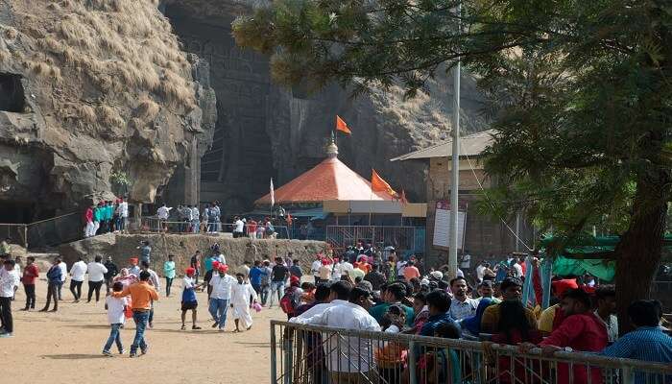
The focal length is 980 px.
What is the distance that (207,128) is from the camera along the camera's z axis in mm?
43500

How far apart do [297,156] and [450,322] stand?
42.0m

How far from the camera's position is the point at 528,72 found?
785 cm

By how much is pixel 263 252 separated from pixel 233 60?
53.7 ft

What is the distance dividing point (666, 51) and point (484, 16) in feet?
6.02

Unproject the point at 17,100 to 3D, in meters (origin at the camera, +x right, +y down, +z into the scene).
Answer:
(-11.20, -3.23, 34.47)

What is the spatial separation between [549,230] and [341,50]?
115 inches

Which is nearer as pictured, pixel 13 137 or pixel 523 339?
pixel 523 339

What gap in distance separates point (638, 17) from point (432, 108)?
4335 cm

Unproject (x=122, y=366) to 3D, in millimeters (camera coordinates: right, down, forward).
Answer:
(-3246, 2648, 14891)

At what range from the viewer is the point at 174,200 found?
145 feet

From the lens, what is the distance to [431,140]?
4744 cm

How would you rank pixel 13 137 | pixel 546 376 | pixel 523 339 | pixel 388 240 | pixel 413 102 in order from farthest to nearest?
pixel 413 102 > pixel 388 240 > pixel 13 137 > pixel 523 339 > pixel 546 376

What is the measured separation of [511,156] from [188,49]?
42467mm

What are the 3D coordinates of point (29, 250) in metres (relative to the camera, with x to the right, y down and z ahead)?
(-10.56, 2.00, 33.72)

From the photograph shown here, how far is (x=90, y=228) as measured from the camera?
34094mm

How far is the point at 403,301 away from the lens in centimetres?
1119

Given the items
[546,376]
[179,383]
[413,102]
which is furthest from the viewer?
[413,102]

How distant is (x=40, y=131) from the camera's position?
34.3 meters

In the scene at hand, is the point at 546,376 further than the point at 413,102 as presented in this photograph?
No

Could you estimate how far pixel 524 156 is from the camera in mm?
7293

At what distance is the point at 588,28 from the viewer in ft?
20.7

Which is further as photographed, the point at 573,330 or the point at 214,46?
the point at 214,46
